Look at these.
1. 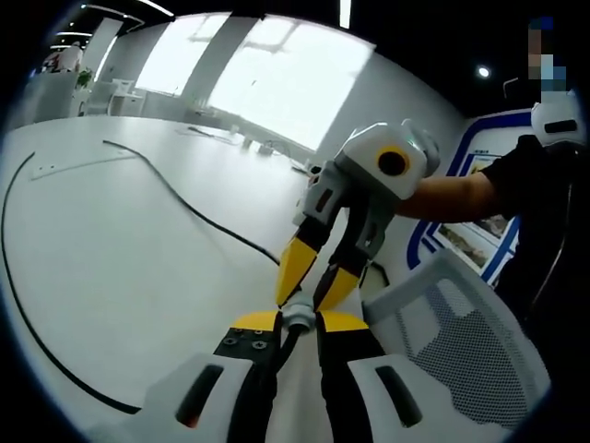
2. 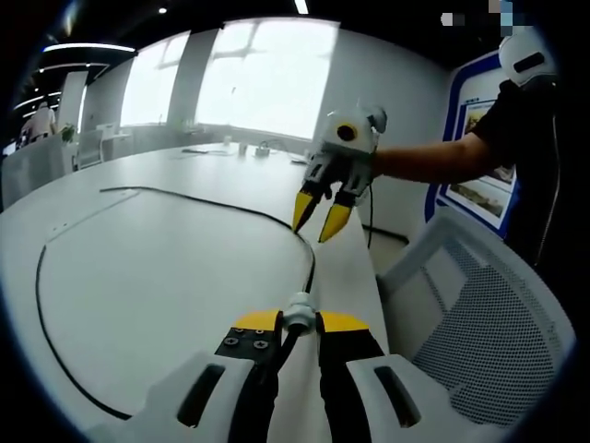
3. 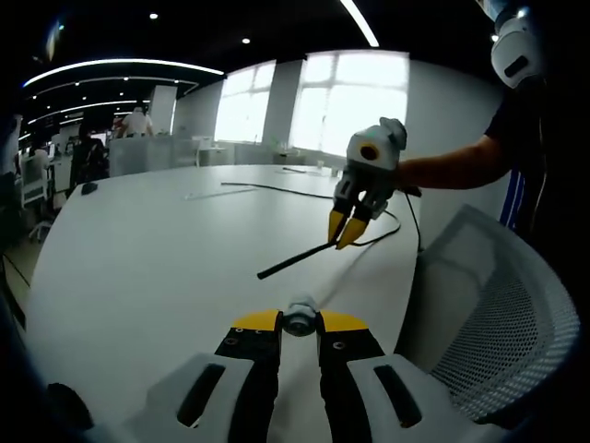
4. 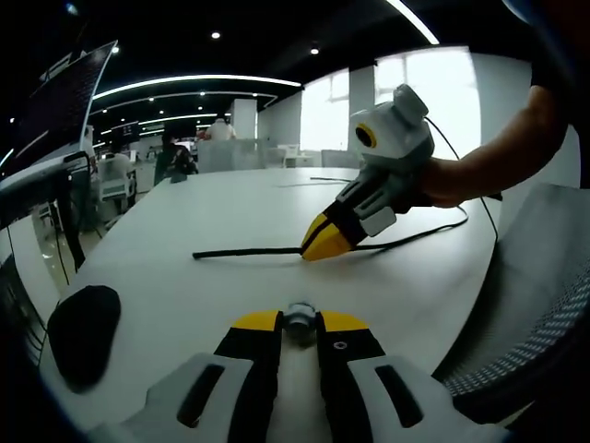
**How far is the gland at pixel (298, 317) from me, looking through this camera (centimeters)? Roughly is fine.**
Roughly 11 cm

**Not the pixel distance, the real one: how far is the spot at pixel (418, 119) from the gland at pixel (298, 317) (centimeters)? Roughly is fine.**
Roughly 18 cm

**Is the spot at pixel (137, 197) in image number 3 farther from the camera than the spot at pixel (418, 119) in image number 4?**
Yes

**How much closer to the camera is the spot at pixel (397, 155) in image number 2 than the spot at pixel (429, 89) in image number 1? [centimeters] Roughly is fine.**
131 cm

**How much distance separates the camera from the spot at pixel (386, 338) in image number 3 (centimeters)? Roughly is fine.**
Roughly 18 cm

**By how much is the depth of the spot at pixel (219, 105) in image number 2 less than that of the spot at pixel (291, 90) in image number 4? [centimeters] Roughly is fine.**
243 cm

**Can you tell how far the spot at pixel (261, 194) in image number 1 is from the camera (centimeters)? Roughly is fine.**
Roughly 52 cm

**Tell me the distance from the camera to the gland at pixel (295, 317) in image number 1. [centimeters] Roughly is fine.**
Roughly 11 cm

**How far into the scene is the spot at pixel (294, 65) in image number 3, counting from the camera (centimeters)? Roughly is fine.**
Roughly 258 cm

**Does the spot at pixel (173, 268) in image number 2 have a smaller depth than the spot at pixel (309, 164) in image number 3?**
Yes

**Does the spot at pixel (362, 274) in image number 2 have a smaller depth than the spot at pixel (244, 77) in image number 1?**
Yes

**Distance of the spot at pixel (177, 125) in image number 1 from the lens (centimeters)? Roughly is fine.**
Roughly 86 cm

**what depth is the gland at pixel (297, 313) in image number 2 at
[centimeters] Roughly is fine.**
Roughly 11 cm

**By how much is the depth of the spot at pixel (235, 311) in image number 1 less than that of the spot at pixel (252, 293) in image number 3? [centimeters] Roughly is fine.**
5 cm

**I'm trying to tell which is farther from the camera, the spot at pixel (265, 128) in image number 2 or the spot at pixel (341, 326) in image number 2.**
The spot at pixel (265, 128) in image number 2

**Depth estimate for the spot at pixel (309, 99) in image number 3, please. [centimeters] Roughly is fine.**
Roughly 268 cm

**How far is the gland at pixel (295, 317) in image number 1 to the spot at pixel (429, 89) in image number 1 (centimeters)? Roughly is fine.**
Roughly 287 cm

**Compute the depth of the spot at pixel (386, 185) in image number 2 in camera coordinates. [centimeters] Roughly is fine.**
Roughly 215 cm

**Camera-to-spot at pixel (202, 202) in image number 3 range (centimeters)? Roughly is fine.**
Roughly 50 cm

